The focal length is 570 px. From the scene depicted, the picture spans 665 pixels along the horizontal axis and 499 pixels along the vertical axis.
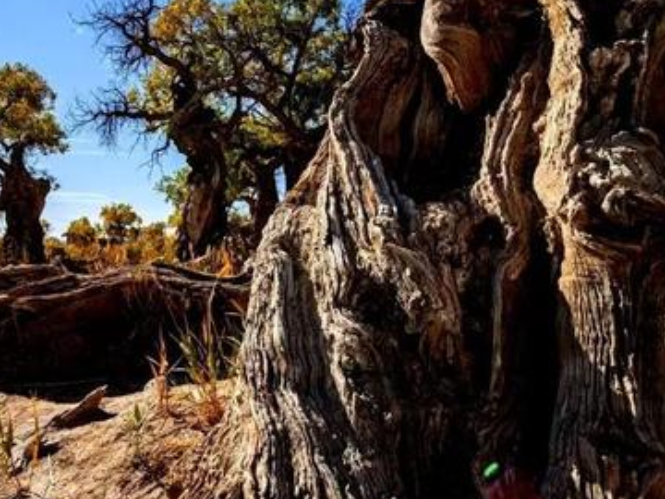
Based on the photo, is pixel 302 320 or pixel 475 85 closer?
pixel 302 320

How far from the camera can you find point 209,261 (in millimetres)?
7750

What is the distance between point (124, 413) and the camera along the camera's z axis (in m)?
3.68

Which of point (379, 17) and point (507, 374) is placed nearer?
point (507, 374)

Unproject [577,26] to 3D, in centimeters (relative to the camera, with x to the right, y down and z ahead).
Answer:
(103, -96, 256)

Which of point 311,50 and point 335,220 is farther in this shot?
point 311,50

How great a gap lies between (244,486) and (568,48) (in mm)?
2253

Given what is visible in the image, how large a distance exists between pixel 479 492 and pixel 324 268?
1.04 meters

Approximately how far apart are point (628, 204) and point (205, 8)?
16935 millimetres

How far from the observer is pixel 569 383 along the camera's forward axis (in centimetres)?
221

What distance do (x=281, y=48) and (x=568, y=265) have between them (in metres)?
16.4

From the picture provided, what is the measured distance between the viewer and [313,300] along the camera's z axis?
2.57 meters

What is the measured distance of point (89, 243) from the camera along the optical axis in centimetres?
1665

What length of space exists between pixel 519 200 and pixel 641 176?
1.70 ft

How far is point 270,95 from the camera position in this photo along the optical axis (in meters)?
16.9

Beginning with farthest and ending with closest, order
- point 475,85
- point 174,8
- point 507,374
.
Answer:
point 174,8, point 475,85, point 507,374

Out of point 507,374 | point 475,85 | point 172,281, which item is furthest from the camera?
point 172,281

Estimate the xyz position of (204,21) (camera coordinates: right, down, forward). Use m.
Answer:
(-3.96, -7.01, 16.62)

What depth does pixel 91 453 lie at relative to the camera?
3.10 meters

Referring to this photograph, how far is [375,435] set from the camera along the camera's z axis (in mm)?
2217

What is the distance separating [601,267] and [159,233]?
17.0 m

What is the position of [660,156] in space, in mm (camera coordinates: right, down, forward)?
(1172, -346, 2232)

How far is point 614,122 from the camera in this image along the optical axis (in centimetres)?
237
